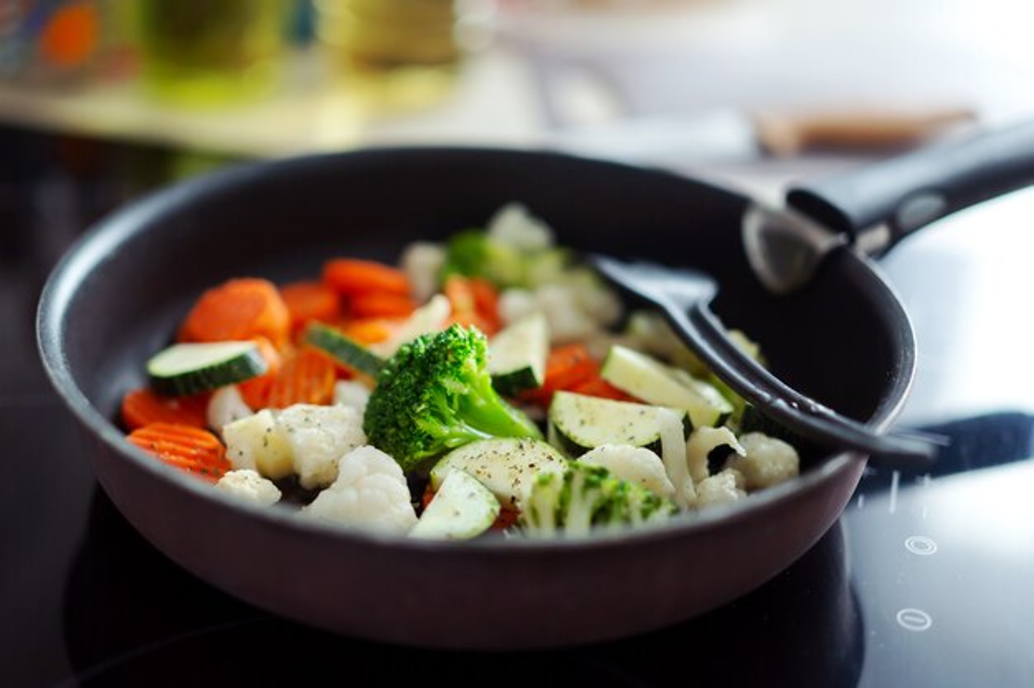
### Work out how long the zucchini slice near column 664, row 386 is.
4.2 cm.

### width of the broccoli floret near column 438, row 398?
3.9 cm.

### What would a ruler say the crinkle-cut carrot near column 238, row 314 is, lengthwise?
3.4 cm.

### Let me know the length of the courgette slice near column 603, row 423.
4.1 cm.

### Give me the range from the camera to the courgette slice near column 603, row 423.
56.6 cm.

